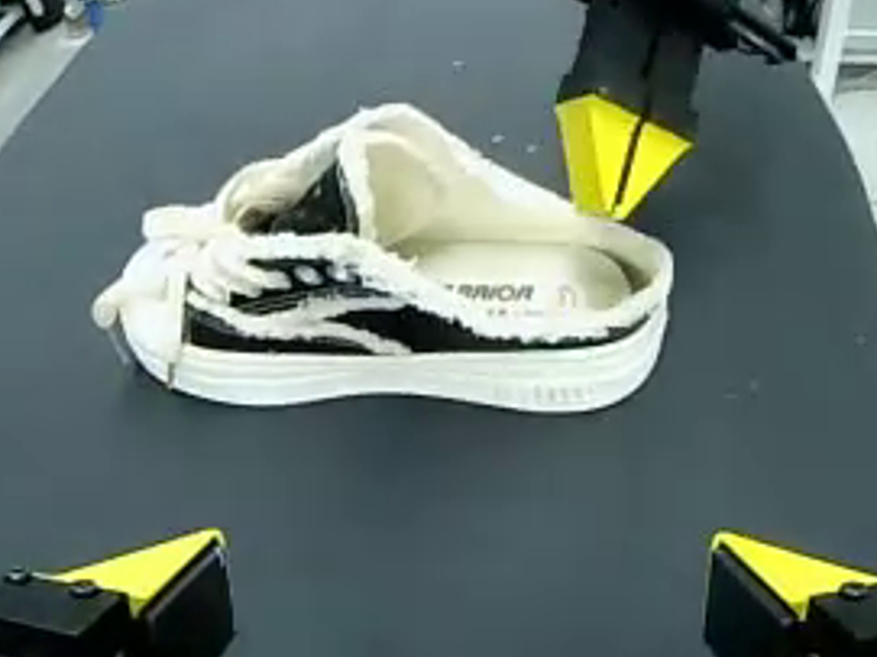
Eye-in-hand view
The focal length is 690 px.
### If the image were rotated 90 degrees clockwise, would the insole at <542, 279> be above or below the shoe at <370, 263>?
[A] below
[B] above
A

### With the camera looking straight north, which compass direction, east or west, leads from the shoe at <370, 263> toward the insole at <542, 279>?
[A] west
[B] east
B

